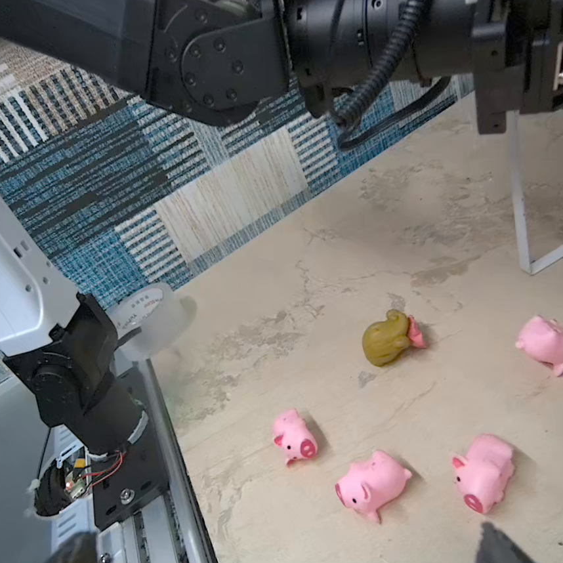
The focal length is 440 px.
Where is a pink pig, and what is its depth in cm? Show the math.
Position in the image: (375, 479)
Opposite edges: (353, 509), (391, 456)
Apparent size = √((391 − 353)² + (509 − 456)²) = 65 px
Actual size ≈ 4.1 cm
Distance = focal length × actual size / apparent size = 440 × 4.1 / 65 = 27.8 cm
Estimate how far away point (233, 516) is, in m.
0.351
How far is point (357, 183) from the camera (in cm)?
70.7
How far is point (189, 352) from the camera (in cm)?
54.8
